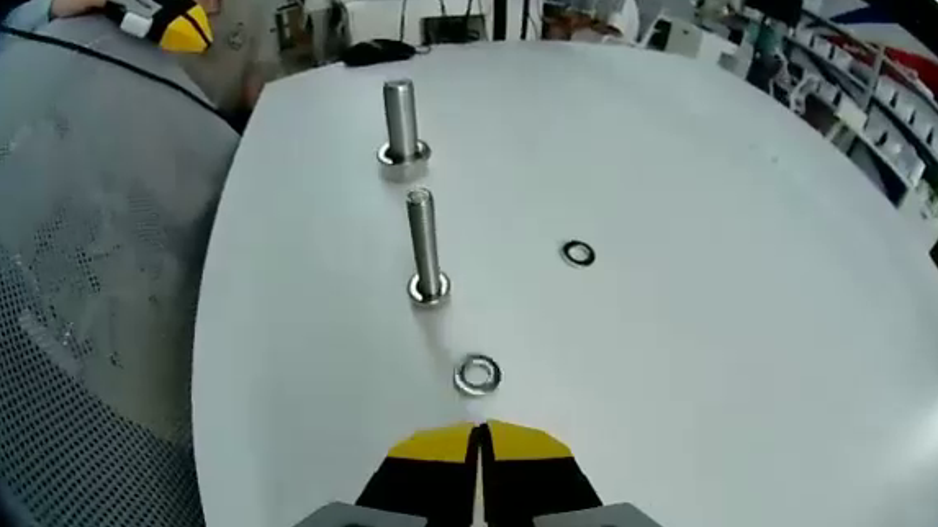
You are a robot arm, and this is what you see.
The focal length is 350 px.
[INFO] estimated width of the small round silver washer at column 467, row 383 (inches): 0.8
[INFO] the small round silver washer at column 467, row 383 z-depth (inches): 5.5
